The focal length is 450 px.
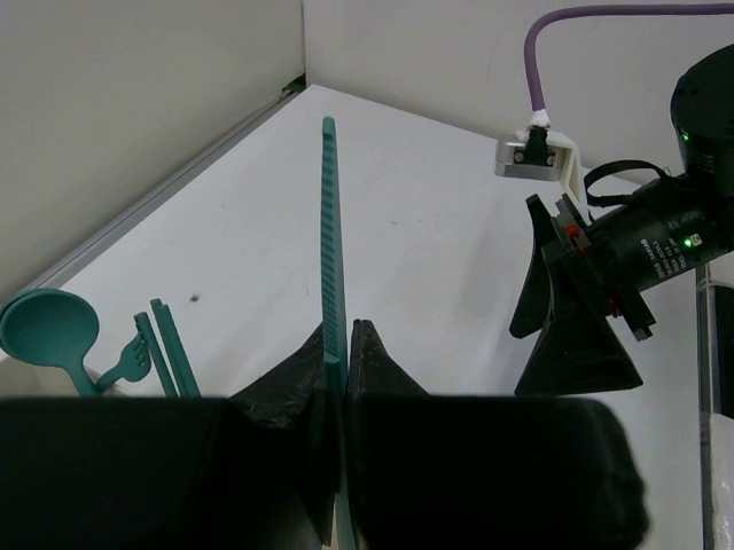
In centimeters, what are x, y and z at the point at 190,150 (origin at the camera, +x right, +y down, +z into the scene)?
(-27.6, -20.1, 70.2)

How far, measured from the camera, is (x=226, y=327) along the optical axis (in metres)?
0.497

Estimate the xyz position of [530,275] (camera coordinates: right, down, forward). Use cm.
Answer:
(13.4, -0.3, 36.9)

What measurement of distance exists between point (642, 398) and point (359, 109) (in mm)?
633

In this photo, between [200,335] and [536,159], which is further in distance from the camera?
[200,335]

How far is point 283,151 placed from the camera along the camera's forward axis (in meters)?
0.718

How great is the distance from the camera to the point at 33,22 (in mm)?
436

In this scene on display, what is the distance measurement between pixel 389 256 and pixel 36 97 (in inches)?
16.70

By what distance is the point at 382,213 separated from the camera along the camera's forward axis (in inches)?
25.08

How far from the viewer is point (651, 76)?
0.633 meters

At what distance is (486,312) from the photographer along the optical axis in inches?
21.09

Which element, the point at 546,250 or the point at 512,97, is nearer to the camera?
the point at 546,250

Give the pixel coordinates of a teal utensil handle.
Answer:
(330,229)

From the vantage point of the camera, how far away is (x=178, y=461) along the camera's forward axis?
33mm

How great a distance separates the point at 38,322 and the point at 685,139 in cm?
33.9

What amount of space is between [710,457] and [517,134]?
39.2cm

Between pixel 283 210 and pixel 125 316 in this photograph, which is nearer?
pixel 125 316

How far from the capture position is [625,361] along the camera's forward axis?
0.270 meters
